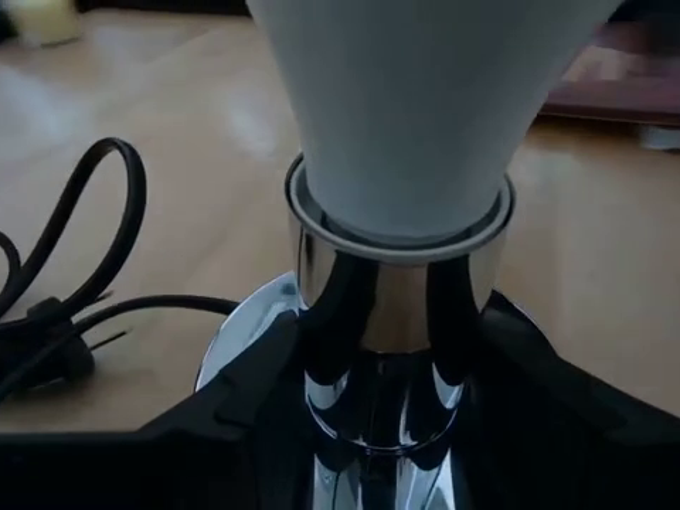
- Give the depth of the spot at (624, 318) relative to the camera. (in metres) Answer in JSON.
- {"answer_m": 0.152}
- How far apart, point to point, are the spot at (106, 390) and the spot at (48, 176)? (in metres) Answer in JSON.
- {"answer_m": 0.136}
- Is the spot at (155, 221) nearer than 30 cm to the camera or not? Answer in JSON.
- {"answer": true}
